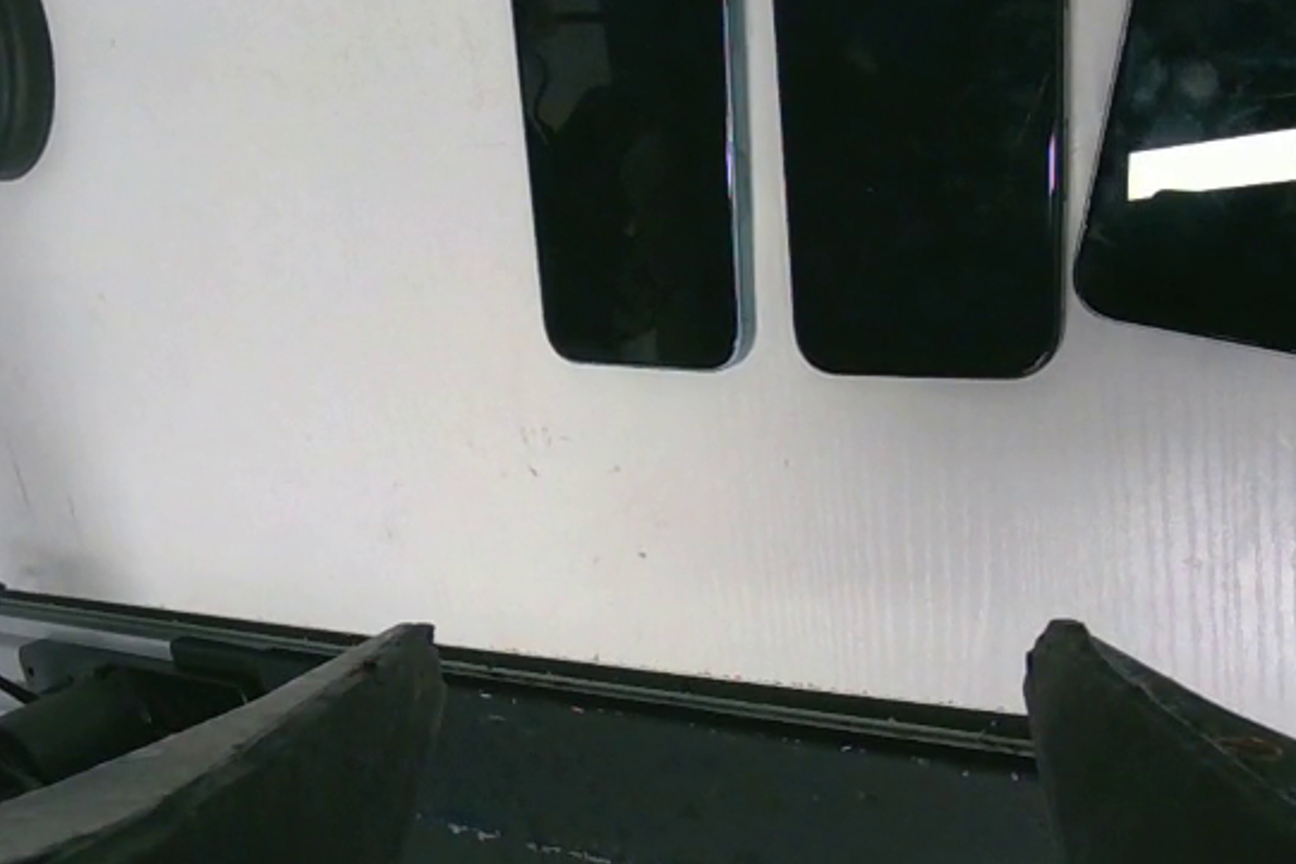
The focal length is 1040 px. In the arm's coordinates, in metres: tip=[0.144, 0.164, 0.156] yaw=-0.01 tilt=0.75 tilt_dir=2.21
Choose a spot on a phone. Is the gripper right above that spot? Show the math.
Phone: pixel (918, 13)
Spot straight below the gripper: (1013, 435)
Gap right in the picture ≈ -0.027 m
Gap up in the picture ≈ 0.102 m
Picture right, in the arm's axes = (cos(yaw), sin(yaw)) = (cos(-0.01), sin(-0.01)) = (1.000, -0.010)
Picture up, in the arm's axes = (-sin(yaw), cos(yaw)) = (0.010, 1.000)
Move = gap right × picture right + gap up × picture up = -0.027 × (1.000, -0.010) + 0.102 × (0.010, 1.000) = (-0.026, 0.102) m
New position = tip + move = (0.144, 0.164) + (-0.026, 0.102) = (0.118, 0.266) m
Distance to move = √((-0.026)² + 0.102²) = 0.105 m
Lined up (within 0.02 m)? 0.105 ≥ 0.02, so no
